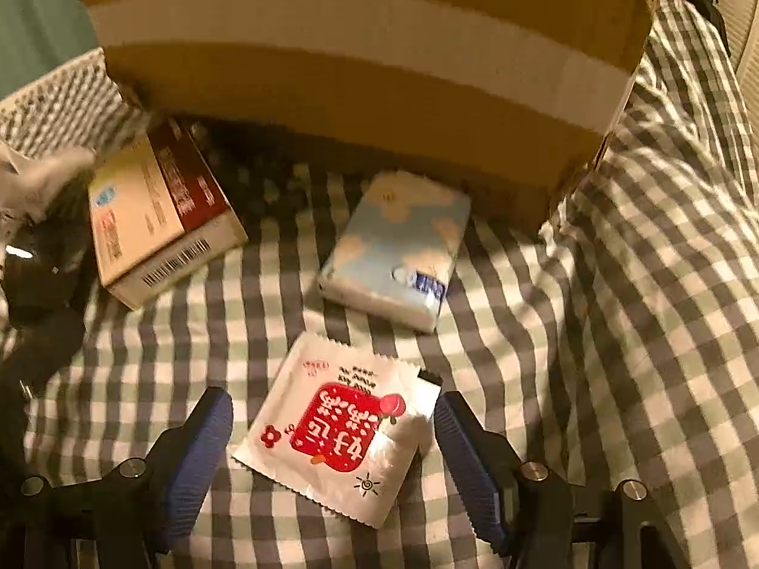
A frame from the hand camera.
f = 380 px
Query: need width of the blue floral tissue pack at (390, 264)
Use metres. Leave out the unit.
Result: 0.051
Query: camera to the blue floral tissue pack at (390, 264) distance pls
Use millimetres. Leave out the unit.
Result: 156
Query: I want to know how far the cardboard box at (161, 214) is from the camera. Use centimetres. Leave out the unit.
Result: 16.7
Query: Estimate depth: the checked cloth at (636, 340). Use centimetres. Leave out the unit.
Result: 10.5
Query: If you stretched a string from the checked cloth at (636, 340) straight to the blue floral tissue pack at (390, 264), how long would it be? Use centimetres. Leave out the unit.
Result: 10.7
